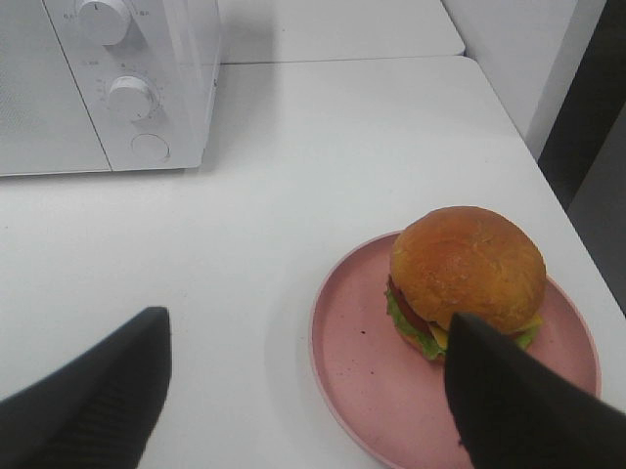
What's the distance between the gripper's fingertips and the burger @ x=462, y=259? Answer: 20.3 centimeters
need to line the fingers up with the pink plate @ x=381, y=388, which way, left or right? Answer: right
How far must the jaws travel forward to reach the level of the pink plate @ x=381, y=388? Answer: 17.6 centimeters
